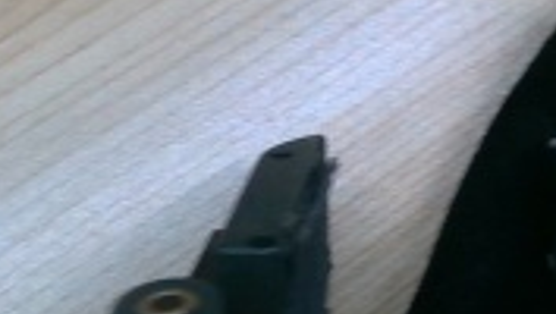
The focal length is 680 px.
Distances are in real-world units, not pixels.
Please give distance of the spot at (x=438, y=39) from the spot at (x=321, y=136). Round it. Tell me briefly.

Somewhere around 0.03 metres.

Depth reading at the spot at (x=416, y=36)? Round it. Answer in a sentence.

It's about 0.13 metres away.

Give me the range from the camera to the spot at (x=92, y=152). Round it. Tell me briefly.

Approximately 0.12 metres.

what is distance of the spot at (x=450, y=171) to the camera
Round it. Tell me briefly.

About 0.11 metres from the camera.

